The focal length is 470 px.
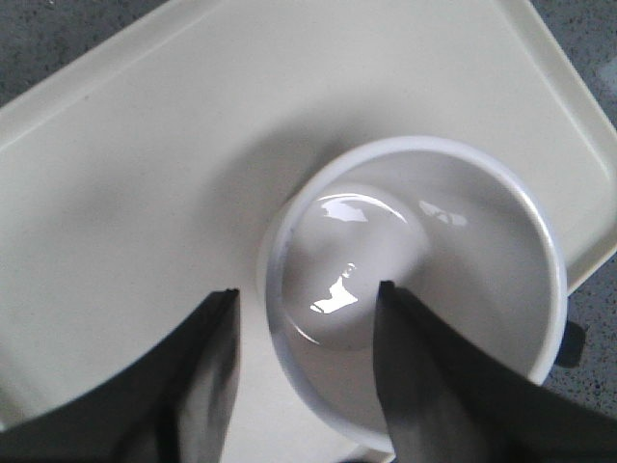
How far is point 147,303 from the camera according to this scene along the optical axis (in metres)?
0.209

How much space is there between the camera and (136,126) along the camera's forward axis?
0.211 m

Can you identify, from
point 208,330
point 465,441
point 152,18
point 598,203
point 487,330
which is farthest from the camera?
point 598,203

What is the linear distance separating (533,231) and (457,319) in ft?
0.201

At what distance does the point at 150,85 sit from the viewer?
21.3cm

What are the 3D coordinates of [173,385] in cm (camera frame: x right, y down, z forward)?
(-2.1, 2.7, 7.4)

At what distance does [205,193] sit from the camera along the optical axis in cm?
21.6

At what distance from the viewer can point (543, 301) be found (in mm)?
157

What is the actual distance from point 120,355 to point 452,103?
0.646ft

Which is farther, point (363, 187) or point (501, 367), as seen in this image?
point (363, 187)

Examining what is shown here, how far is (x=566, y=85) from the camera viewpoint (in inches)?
9.80

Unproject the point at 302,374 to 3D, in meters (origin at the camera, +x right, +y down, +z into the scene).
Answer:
(-0.002, 0.047, 0.137)

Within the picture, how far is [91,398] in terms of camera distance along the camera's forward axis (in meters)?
0.070

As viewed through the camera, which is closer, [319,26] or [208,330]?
[208,330]

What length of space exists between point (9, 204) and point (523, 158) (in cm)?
24.3

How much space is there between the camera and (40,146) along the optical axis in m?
0.203

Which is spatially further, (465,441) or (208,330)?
(208,330)

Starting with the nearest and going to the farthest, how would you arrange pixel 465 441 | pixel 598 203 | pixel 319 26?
1. pixel 465 441
2. pixel 319 26
3. pixel 598 203

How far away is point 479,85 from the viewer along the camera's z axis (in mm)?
244

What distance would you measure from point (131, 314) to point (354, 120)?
13.6 centimetres

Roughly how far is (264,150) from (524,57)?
14.7cm

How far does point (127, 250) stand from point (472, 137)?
0.576 ft

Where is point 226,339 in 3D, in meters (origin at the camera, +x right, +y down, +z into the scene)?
(-0.018, 0.028, 0.103)
